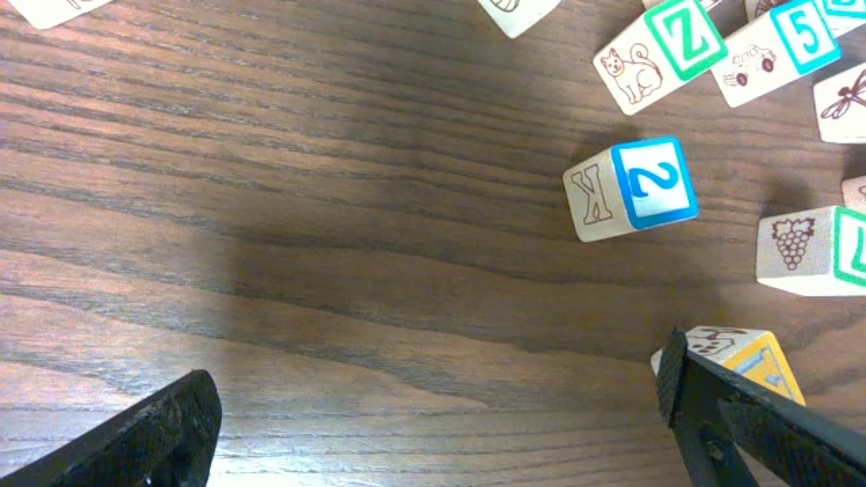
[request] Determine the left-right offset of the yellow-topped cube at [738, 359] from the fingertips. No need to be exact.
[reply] 11 centimeters right
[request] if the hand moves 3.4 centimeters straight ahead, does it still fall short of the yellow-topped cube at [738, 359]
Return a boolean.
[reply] True
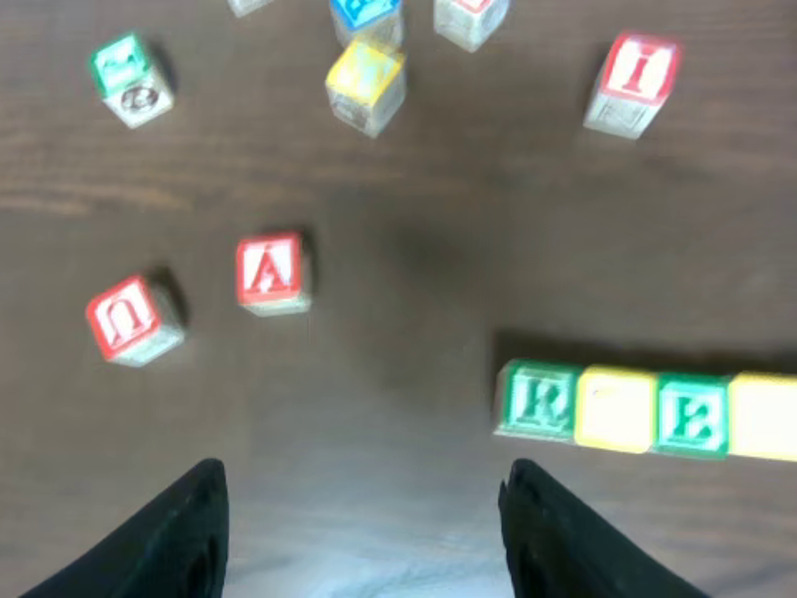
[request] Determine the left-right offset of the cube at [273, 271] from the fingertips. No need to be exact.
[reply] 4 centimeters left
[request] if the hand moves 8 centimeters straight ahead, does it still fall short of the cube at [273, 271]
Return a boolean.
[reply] True
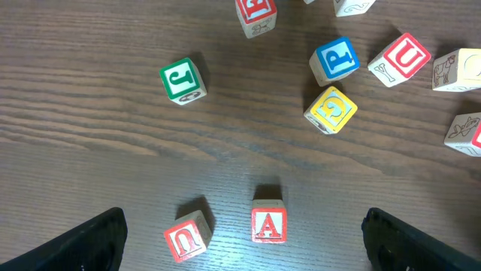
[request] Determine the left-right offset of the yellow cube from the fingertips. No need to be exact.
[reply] 8 centimeters right
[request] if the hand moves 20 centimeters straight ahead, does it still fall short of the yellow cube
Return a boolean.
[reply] False
